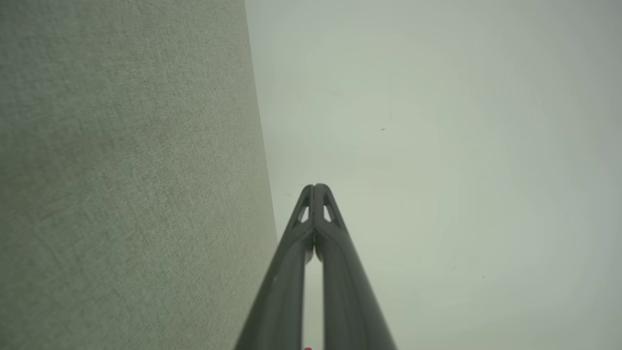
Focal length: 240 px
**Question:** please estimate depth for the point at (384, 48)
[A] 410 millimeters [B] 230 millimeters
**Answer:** [A] 410 millimeters

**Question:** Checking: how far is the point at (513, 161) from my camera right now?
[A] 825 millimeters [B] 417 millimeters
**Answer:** [B] 417 millimeters

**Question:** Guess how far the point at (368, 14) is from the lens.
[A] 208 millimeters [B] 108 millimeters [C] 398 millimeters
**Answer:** [C] 398 millimeters

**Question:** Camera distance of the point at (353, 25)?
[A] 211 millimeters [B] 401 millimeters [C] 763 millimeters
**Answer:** [B] 401 millimeters

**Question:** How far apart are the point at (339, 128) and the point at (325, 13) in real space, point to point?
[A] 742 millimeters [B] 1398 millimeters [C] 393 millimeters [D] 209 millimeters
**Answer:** [D] 209 millimeters

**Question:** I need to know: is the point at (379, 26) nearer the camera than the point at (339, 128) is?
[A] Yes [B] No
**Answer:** [A] Yes

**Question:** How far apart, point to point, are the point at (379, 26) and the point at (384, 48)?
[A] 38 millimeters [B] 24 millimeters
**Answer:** [A] 38 millimeters

